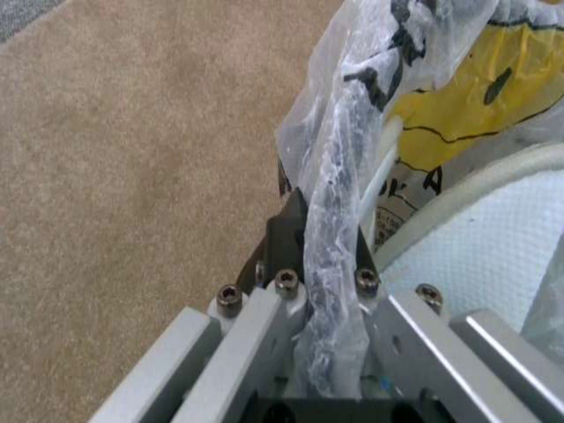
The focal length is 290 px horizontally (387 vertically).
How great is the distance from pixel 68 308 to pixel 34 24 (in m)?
0.352

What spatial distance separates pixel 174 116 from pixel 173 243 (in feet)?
0.550

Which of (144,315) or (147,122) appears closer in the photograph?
(144,315)

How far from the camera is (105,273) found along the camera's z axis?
0.340m

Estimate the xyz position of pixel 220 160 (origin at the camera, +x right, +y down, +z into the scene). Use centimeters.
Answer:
(-9.7, -6.4, 45.7)

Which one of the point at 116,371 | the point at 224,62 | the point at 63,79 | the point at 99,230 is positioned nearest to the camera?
the point at 116,371

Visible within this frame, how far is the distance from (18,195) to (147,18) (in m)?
0.318

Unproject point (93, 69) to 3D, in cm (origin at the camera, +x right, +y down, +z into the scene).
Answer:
(-29.2, -16.8, 44.2)

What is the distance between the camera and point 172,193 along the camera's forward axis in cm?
40.8

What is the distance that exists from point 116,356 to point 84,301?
0.061 metres

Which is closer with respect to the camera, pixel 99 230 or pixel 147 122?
pixel 99 230

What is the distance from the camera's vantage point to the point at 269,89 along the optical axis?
557 mm

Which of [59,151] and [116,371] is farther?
[59,151]

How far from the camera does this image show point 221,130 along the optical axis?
0.480 metres

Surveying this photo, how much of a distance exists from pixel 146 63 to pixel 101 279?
28.7 cm

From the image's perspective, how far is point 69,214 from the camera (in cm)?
35.2

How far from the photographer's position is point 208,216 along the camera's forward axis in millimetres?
414

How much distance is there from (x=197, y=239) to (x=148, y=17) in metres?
0.349

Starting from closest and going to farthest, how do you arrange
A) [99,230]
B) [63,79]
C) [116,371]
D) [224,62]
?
[116,371]
[99,230]
[63,79]
[224,62]

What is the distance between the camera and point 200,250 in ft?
1.280

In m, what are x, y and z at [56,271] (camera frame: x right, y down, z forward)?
(-0.257, 0.049, 0.325)

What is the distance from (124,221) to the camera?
0.371m

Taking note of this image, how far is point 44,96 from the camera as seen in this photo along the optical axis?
1.309ft
